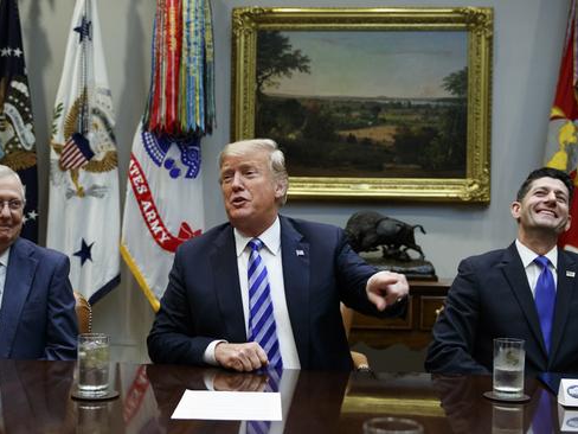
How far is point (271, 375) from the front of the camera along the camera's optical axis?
206 cm

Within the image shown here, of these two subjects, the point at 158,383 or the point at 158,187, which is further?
the point at 158,187

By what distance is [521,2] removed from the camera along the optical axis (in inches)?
183

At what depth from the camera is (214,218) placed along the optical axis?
4.81 metres

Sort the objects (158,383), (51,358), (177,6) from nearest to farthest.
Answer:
(158,383) → (51,358) → (177,6)

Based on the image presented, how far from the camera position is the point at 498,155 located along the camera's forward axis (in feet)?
15.3

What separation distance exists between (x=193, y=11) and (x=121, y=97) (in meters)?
0.79

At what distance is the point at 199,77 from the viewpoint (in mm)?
4348

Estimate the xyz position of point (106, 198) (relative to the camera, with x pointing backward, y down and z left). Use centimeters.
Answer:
(-456, -11, 108)

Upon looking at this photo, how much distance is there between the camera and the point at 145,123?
14.7ft

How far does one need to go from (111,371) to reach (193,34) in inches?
106

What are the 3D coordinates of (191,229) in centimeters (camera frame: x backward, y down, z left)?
(-457, 7, 57)

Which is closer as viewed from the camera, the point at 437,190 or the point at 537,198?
the point at 537,198

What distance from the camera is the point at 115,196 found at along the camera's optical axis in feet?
15.1

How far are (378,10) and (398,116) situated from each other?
0.65 metres

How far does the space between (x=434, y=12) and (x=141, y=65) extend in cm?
180

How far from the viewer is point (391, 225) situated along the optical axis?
424cm

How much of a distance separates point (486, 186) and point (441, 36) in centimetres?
93

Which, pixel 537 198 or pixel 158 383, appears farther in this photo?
pixel 537 198

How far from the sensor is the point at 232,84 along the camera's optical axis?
4727 mm

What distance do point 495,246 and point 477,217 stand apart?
0.65 feet

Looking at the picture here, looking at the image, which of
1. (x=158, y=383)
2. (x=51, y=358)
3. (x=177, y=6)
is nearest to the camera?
(x=158, y=383)

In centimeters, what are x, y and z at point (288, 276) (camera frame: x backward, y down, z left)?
(-250, 19, 0)
